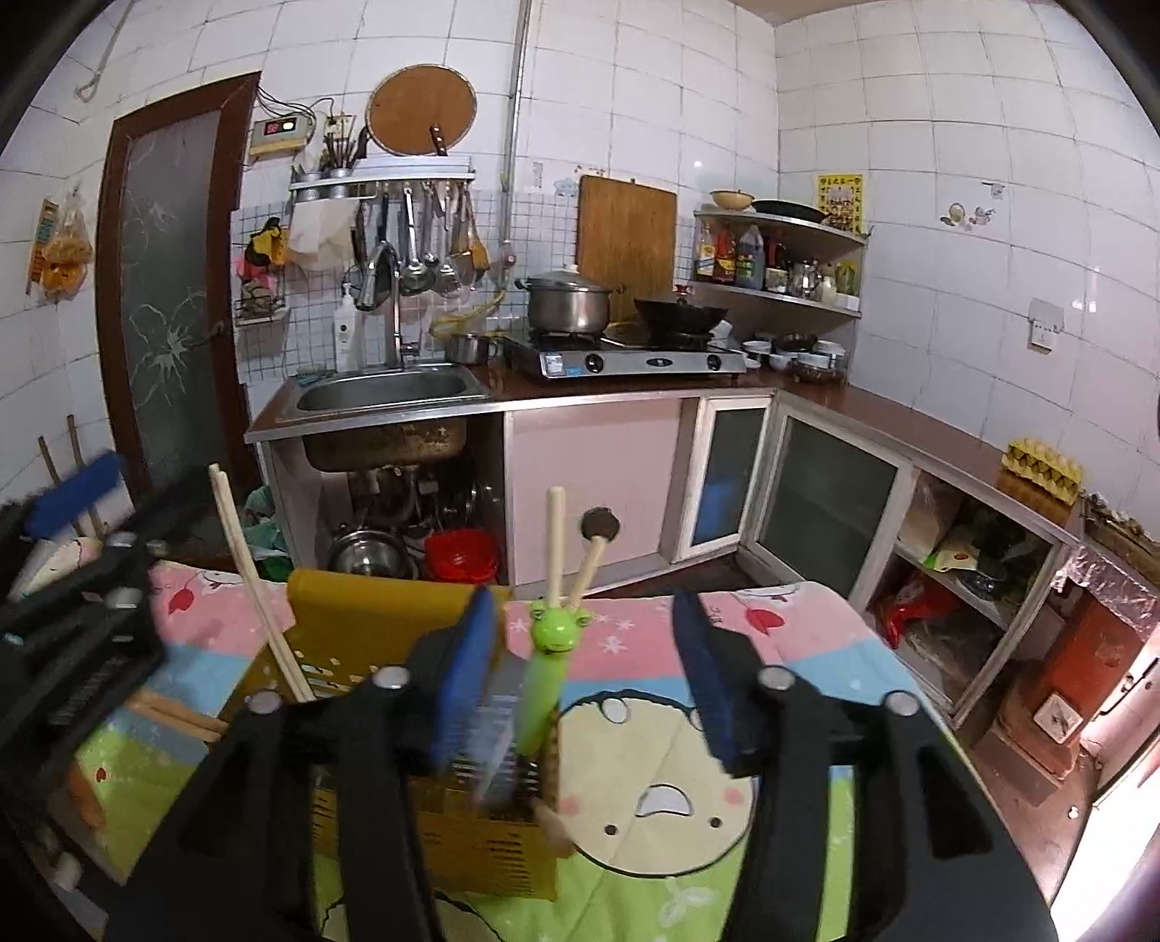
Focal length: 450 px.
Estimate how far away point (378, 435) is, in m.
0.97
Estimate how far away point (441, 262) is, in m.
1.24
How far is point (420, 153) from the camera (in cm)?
109.7
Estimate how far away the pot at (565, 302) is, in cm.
127.1
